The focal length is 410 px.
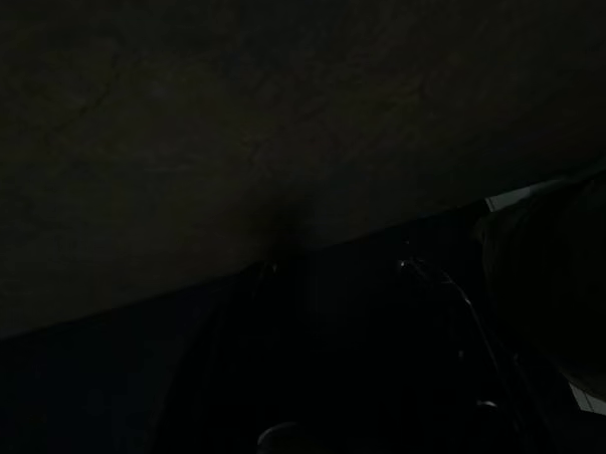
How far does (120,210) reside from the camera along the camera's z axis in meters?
0.311

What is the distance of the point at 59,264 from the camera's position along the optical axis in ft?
1.227

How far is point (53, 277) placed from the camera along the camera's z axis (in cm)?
40.0

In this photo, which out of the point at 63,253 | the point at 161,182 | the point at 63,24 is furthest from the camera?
the point at 63,253

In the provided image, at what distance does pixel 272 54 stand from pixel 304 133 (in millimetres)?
86

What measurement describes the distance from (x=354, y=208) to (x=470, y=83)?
24.0 centimetres

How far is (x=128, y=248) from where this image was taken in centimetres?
39.5

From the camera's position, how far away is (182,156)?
10.51 inches

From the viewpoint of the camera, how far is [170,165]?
0.896 ft

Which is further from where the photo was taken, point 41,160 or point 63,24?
point 41,160

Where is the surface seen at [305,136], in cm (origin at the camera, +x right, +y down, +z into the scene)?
(0.1, -6.6, 29.6)

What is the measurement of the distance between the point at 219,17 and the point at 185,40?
0.019 metres

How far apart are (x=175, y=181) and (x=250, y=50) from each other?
0.418 ft

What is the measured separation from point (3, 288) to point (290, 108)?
32.8 cm

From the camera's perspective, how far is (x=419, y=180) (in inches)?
19.79

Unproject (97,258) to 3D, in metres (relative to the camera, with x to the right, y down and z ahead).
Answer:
(-0.198, 0.031, 0.394)

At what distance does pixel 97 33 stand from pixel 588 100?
47.6cm

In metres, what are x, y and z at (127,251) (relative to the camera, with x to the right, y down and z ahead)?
(-0.172, 0.024, 0.400)

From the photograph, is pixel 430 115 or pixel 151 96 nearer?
pixel 151 96

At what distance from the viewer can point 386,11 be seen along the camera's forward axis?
0.207 meters

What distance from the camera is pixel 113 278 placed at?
1.549 feet

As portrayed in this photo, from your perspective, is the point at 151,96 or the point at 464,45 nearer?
the point at 151,96

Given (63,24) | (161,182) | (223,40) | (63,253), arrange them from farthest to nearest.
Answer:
(63,253) > (161,182) > (223,40) > (63,24)
